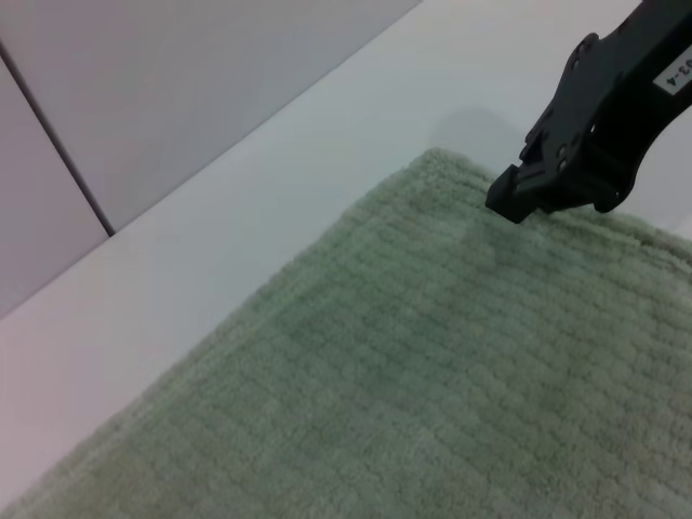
<question>What distance is pixel x=357, y=267 from the camera at, in cm?</question>
<answer>33.2 centimeters</answer>
<question>Depth difference? pixel x=386, y=288 vs. pixel x=582, y=358. (Unit: cm)</question>
<answer>4.2 centimeters</answer>
<question>i need the depth for pixel x=234, y=395
(Unit: cm)</question>
<answer>29.2 centimeters</answer>
<question>At what distance from the camera does pixel x=466, y=413 appear, in cm?</question>
<answer>26.9 centimeters</answer>
<question>How much distance separates the camera from pixel x=621, y=234, in cm?</question>
<answer>32.0 centimeters</answer>
<question>is pixel x=199, y=496 closer than 20 centimeters to the camera</question>
<answer>No</answer>
